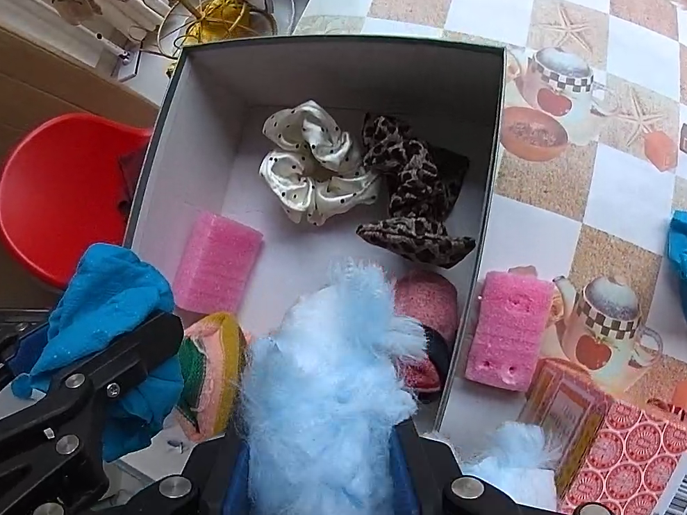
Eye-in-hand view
For the slowest grab of the pink sponge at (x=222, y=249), should the gripper parked at the left or right edge of the picture be used?

Right.

Is the claim 'the blue cloth at (x=114, y=289) is not on the left side of the photo' correct?

No.

Pushed sideways the short way to the frame's border, which border does the pink sponge hit, left or right?

Left.

After mirroring the image left-to-right, is the blue cloth at (x=114, y=289) on the left or right side?

Right.

